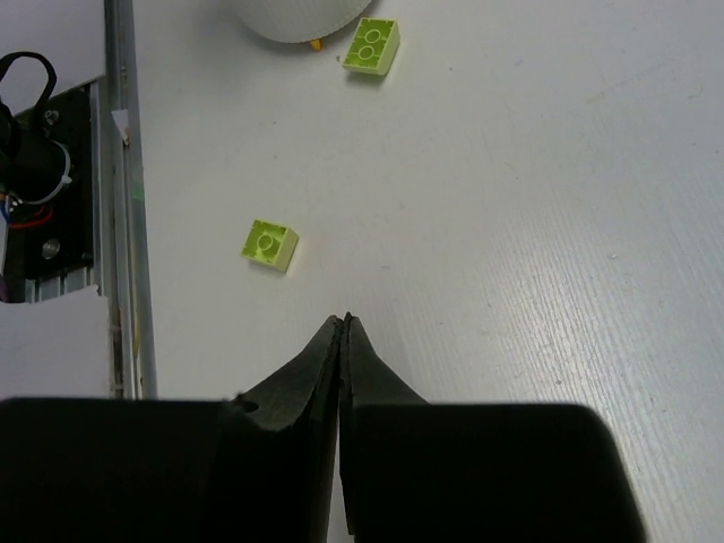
estimated depth of the surface at [653, 453]	255 millimeters
closer to camera (the aluminium rail at [122, 170] vs the surface at [363, 49])	the surface at [363, 49]
the surface at [662, 62] z distance from camera	312 millimeters
